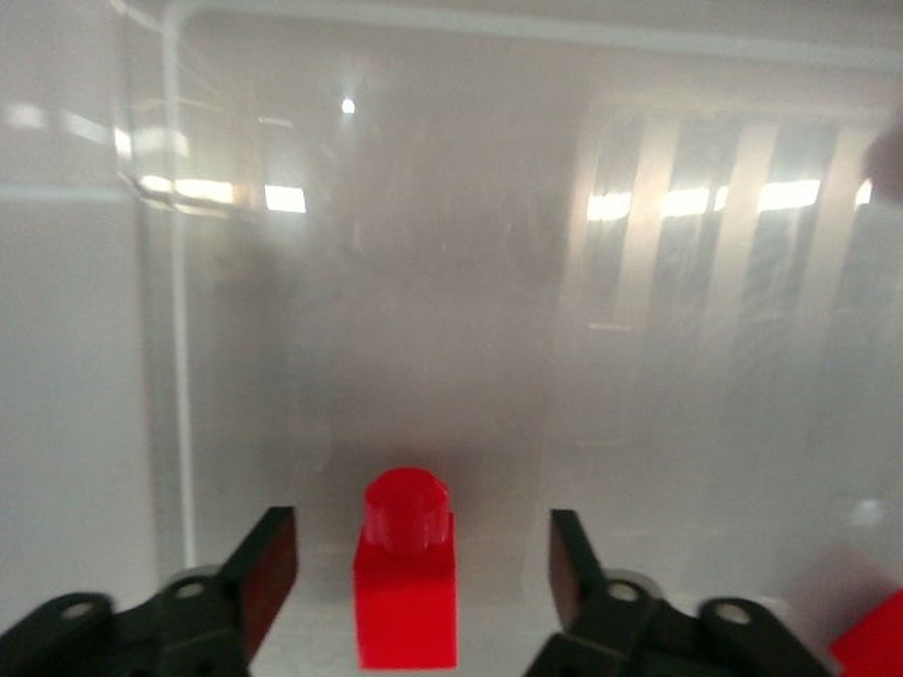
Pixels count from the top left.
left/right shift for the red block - Left 3 millimetres
